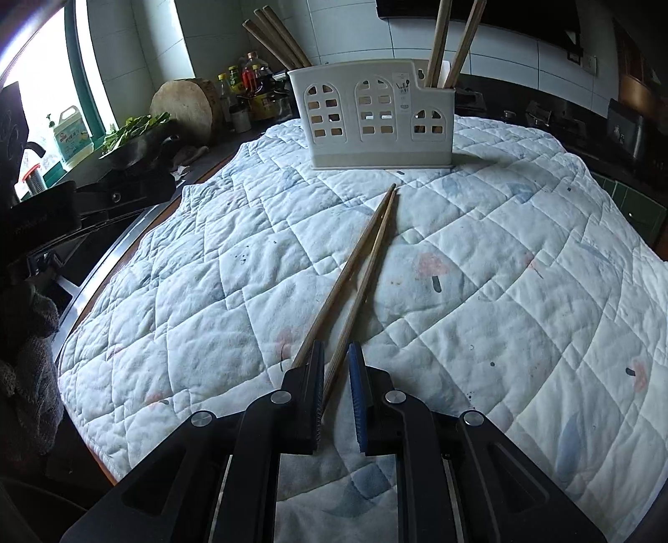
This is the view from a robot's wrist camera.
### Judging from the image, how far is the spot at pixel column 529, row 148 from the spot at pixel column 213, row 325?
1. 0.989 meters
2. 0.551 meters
2. 0.551 meters

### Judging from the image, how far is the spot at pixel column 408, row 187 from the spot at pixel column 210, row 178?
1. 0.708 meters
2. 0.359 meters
2. 0.359 meters

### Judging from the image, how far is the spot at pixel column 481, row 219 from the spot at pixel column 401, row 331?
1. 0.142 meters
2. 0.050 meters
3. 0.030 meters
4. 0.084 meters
1. 0.142 meters

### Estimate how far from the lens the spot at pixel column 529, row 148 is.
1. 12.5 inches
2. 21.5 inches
1. 12.5 inches

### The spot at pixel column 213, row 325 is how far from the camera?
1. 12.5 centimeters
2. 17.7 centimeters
2. 17.7 centimeters

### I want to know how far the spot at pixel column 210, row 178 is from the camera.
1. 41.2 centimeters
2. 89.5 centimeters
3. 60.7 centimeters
1. 41.2 centimeters

